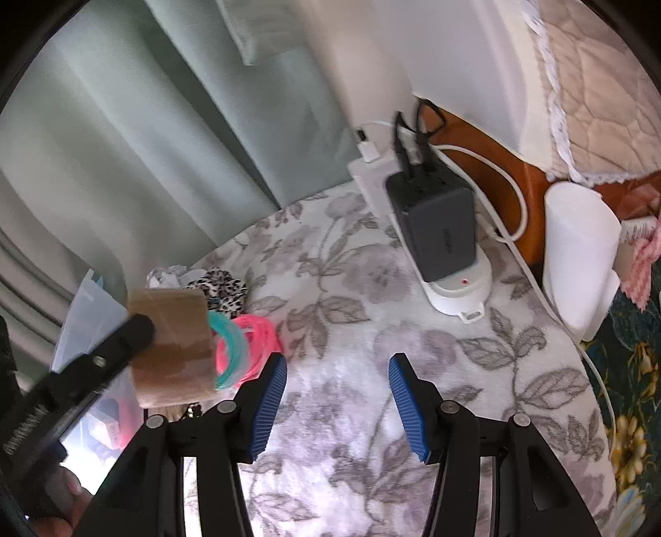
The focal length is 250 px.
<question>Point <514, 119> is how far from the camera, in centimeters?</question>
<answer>About 9.2cm.</answer>
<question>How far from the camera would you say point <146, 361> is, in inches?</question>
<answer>About 5.2in.</answer>
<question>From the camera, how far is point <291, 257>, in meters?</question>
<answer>About 0.287m.</answer>
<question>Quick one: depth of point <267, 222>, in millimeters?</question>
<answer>About 336mm.</answer>
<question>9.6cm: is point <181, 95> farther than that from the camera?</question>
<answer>Yes.</answer>
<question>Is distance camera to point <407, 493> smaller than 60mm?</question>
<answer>No.</answer>
